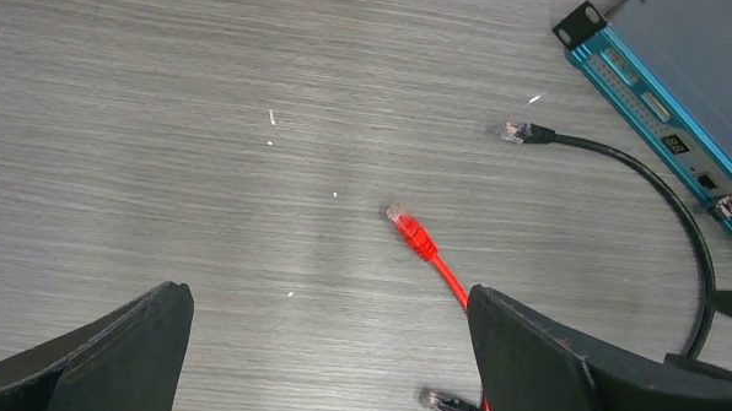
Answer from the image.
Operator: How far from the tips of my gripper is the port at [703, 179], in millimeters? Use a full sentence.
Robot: Right now, the port at [703, 179] is 326 mm from the gripper tips.
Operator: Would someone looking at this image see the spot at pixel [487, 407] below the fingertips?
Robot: Yes.
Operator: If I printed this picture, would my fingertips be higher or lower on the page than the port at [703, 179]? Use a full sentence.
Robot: The fingertips are lower in the picture.
